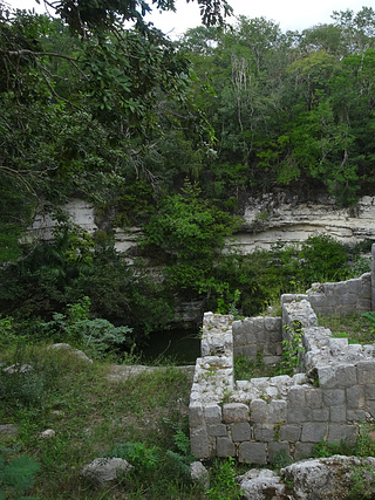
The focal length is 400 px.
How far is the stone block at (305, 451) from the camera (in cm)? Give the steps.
Opposite edges: (292, 451), (313, 451)
Physical size: about 20.9 cm
Size in pixels = 313 - 292 = 21 px
Distance = focal length * physical size / size in pixels = 400 * 20.9 / 21 = 398.1 cm
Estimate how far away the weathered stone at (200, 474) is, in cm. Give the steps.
Opposite edges: (199, 461), (203, 488)
Physical size: about 25.5 cm
Size in pixels = sqrt((203 - 199)^2 + (488 - 461)^2) = 27 px
Distance = focal length * physical size / size in pixels = 400 * 25.5 / 27 = 377.8 cm
